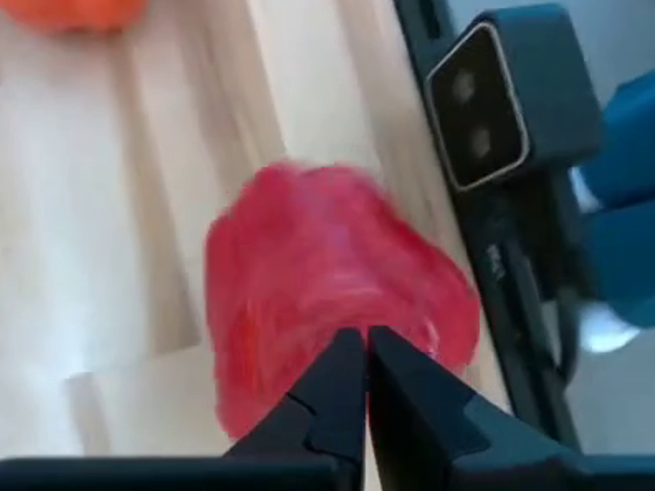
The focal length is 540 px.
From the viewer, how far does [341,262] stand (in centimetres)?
13.0

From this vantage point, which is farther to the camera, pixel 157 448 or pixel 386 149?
pixel 386 149

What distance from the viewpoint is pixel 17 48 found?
178 mm

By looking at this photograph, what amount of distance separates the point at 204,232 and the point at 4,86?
82 millimetres

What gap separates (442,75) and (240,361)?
112 mm

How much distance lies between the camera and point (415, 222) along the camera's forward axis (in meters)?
0.193

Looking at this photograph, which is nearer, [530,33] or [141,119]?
[530,33]

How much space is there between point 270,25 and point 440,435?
0.562 ft

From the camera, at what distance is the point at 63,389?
0.541ft

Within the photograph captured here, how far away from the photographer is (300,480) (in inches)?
1.36

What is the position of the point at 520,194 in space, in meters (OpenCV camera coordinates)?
(0.059, -0.016, 0.165)

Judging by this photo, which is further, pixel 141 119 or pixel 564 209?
pixel 141 119

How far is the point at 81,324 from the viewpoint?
0.169 m

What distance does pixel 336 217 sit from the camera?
0.140 metres

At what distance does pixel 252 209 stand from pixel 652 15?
4.936 ft

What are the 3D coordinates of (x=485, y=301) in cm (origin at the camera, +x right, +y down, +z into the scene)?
(5.7, 2.0, 19.4)

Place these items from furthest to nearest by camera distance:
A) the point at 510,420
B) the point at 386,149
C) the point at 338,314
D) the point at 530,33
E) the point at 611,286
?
the point at 611,286, the point at 386,149, the point at 530,33, the point at 338,314, the point at 510,420

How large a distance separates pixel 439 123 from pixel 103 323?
130mm

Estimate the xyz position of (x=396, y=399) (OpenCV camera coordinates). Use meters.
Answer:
(0.010, 0.022, 0.078)

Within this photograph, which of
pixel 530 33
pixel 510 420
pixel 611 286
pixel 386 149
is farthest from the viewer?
pixel 611 286

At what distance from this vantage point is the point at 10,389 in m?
0.162

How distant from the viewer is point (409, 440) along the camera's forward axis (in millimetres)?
72

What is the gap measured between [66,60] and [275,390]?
5.38 inches
